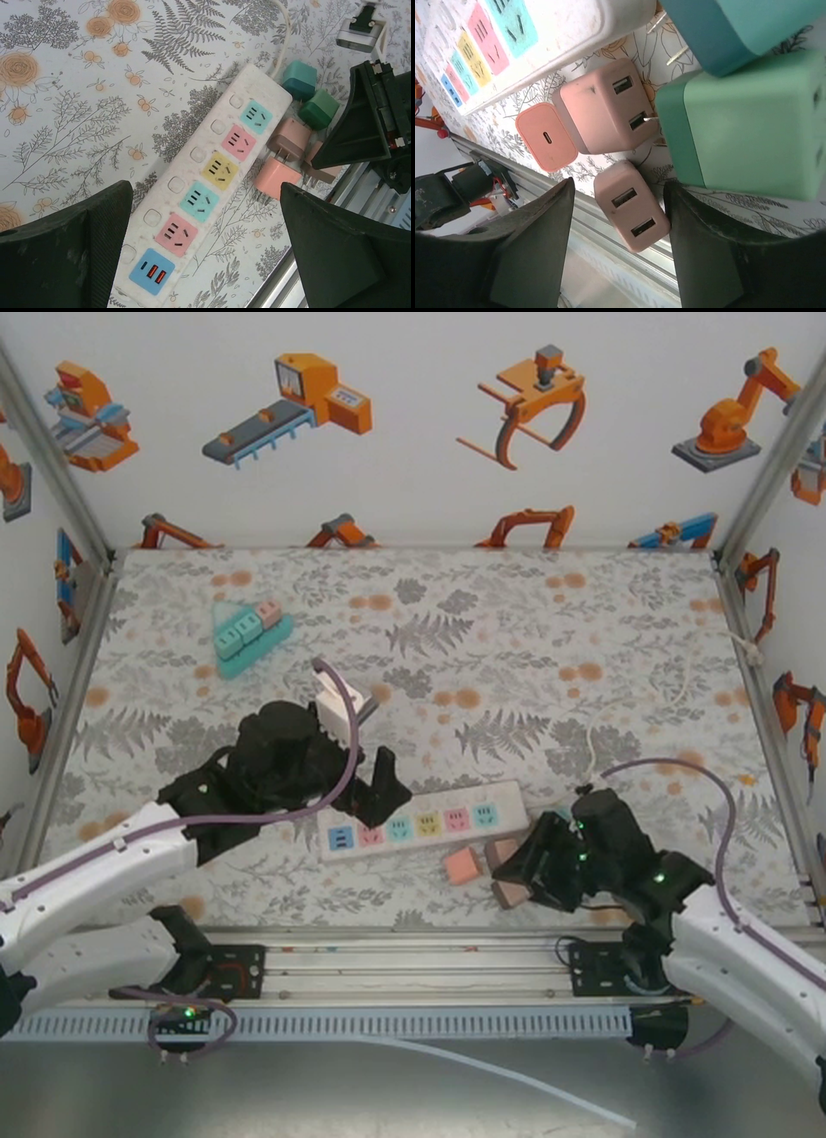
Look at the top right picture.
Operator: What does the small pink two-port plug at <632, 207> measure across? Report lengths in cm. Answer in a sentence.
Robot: The small pink two-port plug at <632, 207> measures 2.7 centimeters across.
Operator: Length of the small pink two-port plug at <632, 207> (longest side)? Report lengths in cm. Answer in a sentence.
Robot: Measured along its longest side, the small pink two-port plug at <632, 207> is about 4.8 centimeters.
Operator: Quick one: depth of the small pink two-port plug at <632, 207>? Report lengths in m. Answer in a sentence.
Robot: Measured from the camera, the small pink two-port plug at <632, 207> is 0.130 meters away.
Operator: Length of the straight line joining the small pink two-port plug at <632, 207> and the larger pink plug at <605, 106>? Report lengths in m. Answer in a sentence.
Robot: The distance separating the small pink two-port plug at <632, 207> and the larger pink plug at <605, 106> is roughly 0.053 meters.
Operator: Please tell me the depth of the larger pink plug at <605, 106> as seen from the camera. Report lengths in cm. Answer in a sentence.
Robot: The distance from the camera to the larger pink plug at <605, 106> is 11.0 centimeters.
